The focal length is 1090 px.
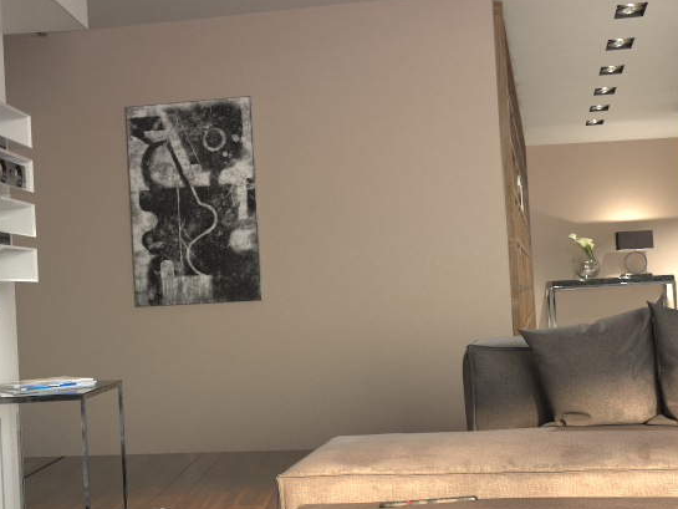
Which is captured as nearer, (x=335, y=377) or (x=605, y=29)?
(x=335, y=377)

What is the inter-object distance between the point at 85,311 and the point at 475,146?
247 centimetres

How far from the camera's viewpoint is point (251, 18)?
6294 millimetres

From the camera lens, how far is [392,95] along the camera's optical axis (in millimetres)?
6123

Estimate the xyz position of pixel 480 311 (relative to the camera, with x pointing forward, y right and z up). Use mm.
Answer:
(6000, 779, -315)

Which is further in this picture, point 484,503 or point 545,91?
point 545,91

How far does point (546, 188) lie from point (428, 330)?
740 centimetres

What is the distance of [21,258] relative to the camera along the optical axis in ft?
14.6

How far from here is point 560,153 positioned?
13.1 m

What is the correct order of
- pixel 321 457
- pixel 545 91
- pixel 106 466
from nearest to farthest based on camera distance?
pixel 321 457
pixel 106 466
pixel 545 91

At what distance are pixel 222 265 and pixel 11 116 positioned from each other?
81.1 inches

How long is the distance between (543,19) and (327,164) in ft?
5.74

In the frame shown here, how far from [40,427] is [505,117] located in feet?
10.8

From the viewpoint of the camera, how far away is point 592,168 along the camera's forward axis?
13.1m

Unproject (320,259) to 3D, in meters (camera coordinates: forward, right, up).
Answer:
(6.18, -0.10, -0.03)

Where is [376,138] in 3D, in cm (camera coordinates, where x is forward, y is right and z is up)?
(613, 21, 65)

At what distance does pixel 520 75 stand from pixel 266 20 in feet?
9.74

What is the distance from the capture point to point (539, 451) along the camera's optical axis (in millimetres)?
3023

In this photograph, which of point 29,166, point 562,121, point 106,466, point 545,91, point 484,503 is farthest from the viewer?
point 562,121

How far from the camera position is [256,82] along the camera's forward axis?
628 cm

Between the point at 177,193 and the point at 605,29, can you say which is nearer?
the point at 177,193

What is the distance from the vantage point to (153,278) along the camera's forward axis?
6343mm

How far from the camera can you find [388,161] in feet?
20.1
